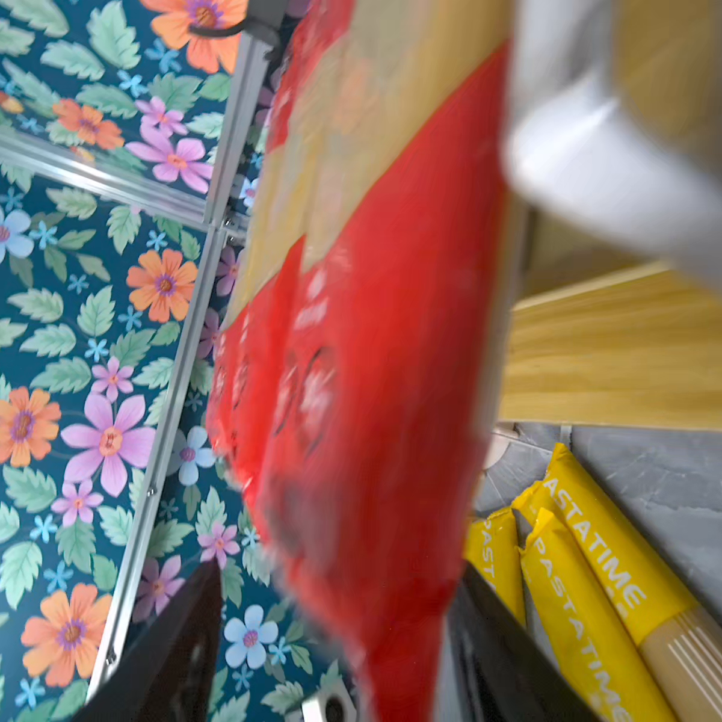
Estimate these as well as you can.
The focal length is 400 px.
Horizontally, the yellow packet @ x=598, y=657 is offset from the gripper to the right.
Along the tool axis, the yellow packet @ x=598, y=657 sits beyond the tool tip by 0.117 meters.
The TCP, moving up or down in the tool frame to center on the yellow packet @ x=598, y=657, needs to go 0.260 meters down.
